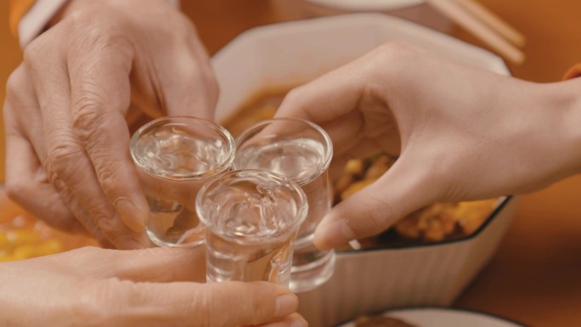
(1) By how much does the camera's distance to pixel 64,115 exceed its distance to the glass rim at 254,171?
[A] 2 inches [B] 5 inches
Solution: B
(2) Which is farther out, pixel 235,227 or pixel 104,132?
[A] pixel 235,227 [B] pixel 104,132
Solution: B
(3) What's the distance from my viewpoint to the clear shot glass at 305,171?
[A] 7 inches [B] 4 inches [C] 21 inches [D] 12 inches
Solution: C
